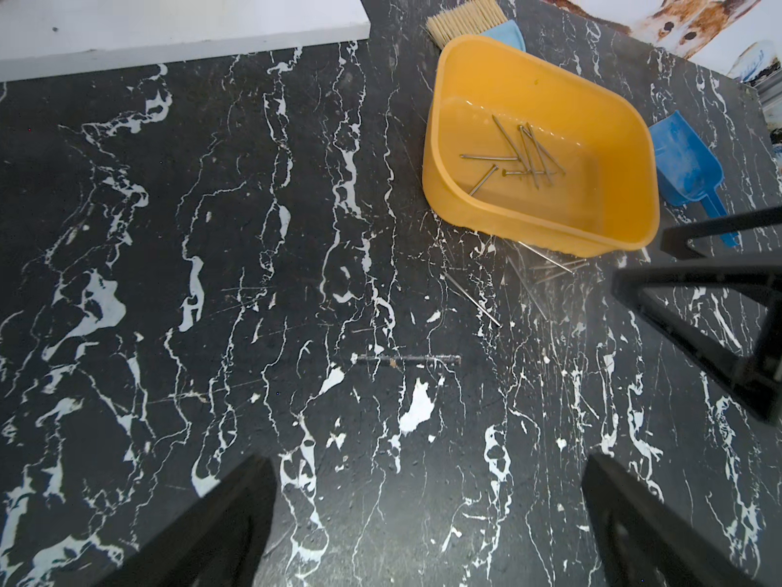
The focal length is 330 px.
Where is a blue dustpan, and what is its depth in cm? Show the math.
Pixel: (690, 174)
Edges: (680, 114), (694, 201)
Size in pixels = √((694 - 680)² + (201 - 114)²) = 88 px
Real size ≈ 12.5 cm
Distance from the camera = focal length × real size / size in pixels = 330 × 12.5 / 88 = 46.9 cm
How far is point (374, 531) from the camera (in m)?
0.24
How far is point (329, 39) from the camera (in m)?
0.32
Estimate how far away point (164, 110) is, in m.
0.26
